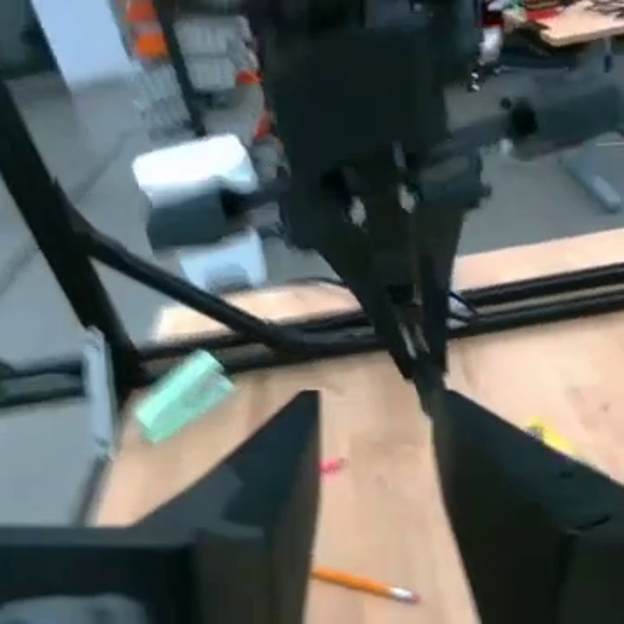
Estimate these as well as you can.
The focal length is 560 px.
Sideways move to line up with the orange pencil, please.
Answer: left: 5 mm
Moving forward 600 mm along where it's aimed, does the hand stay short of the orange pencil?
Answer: nope
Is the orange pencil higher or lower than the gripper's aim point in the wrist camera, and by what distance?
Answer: down: 320 mm
